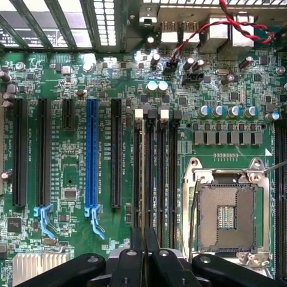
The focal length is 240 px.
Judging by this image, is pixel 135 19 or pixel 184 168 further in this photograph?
pixel 184 168

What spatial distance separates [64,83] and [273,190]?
20.7 cm

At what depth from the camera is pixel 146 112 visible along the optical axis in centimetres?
20.5

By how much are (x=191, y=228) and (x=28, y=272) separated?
13.8 centimetres

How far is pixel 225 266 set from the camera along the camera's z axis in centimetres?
9.0

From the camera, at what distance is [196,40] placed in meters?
0.197

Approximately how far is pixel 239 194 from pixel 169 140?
7.7cm

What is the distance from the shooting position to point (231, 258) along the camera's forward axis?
0.207 metres

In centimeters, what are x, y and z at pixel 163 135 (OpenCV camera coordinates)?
(1.7, -0.7, 20.6)

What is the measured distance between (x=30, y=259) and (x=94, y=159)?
0.324 feet

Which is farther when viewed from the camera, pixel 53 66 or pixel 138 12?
pixel 53 66

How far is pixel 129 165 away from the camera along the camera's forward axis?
20.4 centimetres

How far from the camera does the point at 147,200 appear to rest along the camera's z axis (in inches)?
8.00

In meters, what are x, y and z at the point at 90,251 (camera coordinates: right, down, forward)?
(-0.046, 0.093, 0.198)

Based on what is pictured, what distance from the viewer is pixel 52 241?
0.195 metres

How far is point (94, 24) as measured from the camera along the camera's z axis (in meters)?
0.161

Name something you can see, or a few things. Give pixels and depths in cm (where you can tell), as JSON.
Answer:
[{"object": "ram", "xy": [143, 180]}, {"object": "motherboard", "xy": [73, 157], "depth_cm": 20.0}]
